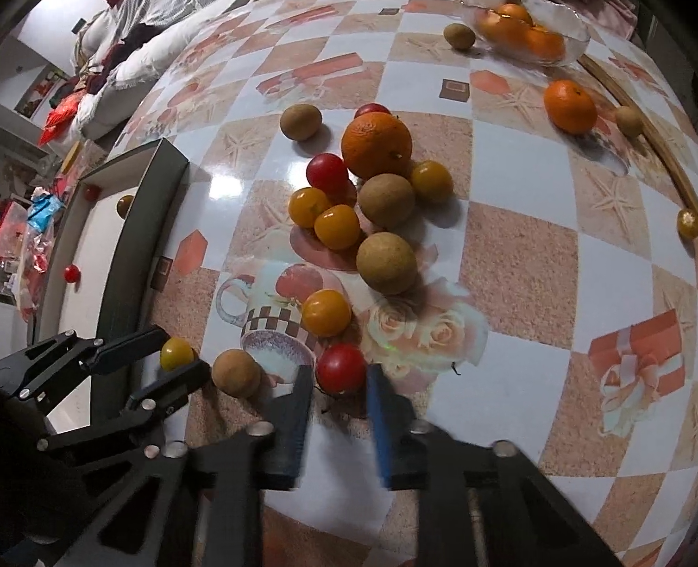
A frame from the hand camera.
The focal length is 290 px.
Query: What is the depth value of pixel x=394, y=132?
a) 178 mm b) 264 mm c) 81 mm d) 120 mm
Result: d) 120 mm
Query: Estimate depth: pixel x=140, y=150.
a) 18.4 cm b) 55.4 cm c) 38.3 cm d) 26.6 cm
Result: a) 18.4 cm
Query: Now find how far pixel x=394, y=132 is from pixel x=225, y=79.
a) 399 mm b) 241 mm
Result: b) 241 mm
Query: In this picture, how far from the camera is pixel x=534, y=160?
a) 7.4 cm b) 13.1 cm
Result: b) 13.1 cm
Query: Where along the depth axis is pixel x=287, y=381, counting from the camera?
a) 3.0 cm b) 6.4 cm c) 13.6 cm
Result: c) 13.6 cm
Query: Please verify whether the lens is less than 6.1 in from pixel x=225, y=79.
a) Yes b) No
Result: b) No
